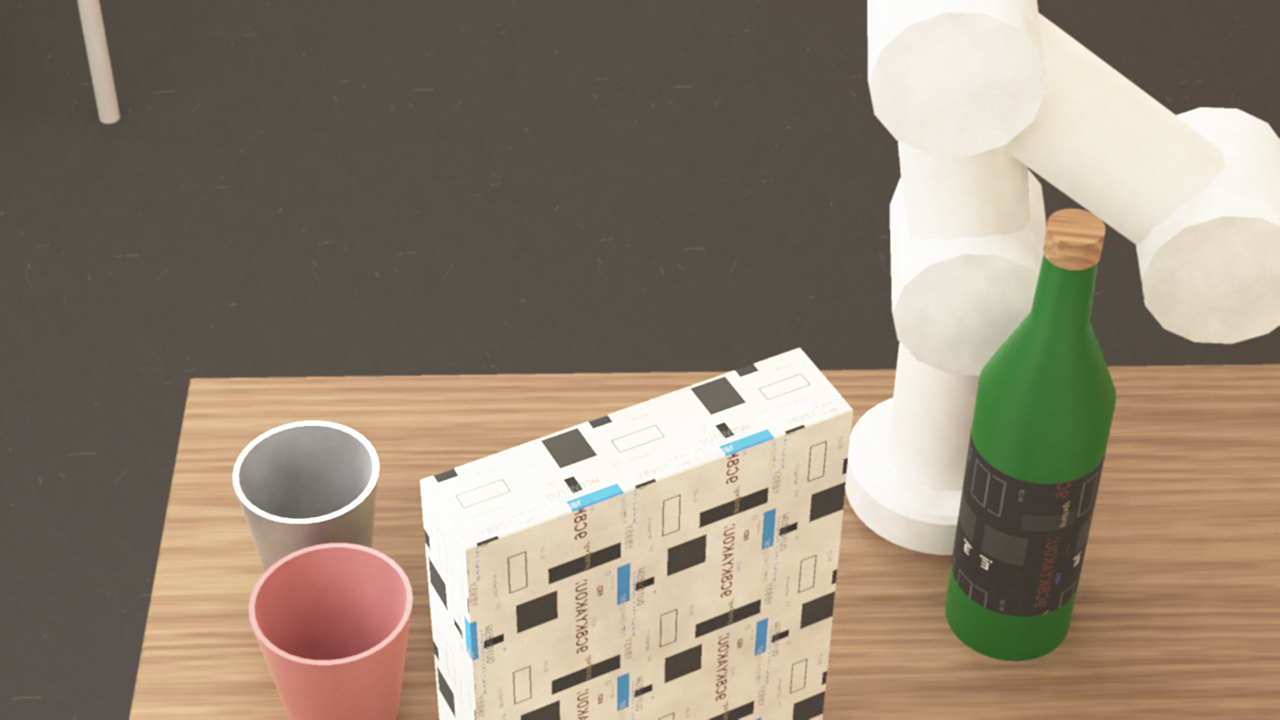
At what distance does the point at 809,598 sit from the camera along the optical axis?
117.2 cm

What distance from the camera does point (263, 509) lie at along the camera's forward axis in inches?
52.84

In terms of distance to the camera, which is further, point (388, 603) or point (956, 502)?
point (956, 502)

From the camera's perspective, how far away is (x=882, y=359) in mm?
2748

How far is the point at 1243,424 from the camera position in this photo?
148.3 cm

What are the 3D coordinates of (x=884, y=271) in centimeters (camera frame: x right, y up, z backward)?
(31.6, 11.4, -287.5)

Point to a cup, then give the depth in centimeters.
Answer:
(307,488), 135.9 centimeters

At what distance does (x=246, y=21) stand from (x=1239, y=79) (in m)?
1.454

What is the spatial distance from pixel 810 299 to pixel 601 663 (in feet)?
5.720

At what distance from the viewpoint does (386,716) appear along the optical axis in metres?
1.270

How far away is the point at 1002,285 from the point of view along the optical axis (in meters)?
1.253

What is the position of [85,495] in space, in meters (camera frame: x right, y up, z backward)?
(-0.639, -0.156, -2.561)

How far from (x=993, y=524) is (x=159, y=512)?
148.5 cm

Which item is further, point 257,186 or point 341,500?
point 257,186

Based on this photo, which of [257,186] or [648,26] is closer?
[257,186]

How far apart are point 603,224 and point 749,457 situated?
6.181 ft

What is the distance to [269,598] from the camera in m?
1.255

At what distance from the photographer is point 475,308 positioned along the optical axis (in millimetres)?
2813
